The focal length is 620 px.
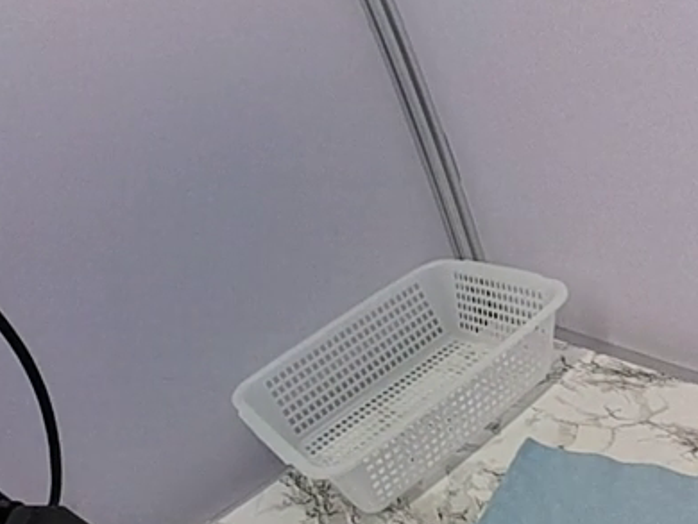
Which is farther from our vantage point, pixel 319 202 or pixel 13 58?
pixel 319 202

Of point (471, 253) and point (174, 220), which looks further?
point (471, 253)

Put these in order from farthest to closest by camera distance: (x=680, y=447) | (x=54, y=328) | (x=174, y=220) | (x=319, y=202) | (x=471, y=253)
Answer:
(x=471, y=253) → (x=319, y=202) → (x=174, y=220) → (x=54, y=328) → (x=680, y=447)

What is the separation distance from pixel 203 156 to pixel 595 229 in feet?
1.48

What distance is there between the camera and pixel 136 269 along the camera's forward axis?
661 millimetres

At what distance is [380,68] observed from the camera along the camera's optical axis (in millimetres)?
790

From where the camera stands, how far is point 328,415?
2.523 ft

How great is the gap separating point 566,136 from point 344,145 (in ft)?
0.92

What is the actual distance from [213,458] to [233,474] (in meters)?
0.04

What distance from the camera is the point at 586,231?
0.67 meters

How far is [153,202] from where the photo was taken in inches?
26.02

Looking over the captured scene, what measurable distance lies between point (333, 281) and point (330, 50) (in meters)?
0.30

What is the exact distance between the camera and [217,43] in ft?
2.21

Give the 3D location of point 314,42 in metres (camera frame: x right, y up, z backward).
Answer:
(-0.041, 0.274, -0.735)

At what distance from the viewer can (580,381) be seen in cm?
65.9

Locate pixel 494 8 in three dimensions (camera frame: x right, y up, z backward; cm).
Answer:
(15.8, 27.5, -61.7)

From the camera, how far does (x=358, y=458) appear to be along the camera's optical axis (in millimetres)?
531

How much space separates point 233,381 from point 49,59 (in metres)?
0.44

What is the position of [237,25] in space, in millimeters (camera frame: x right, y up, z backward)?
(-129, 279, -682)

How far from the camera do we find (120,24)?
611 millimetres

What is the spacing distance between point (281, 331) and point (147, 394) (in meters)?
0.18

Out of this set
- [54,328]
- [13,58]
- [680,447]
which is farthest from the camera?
[54,328]

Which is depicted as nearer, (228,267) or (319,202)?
(228,267)
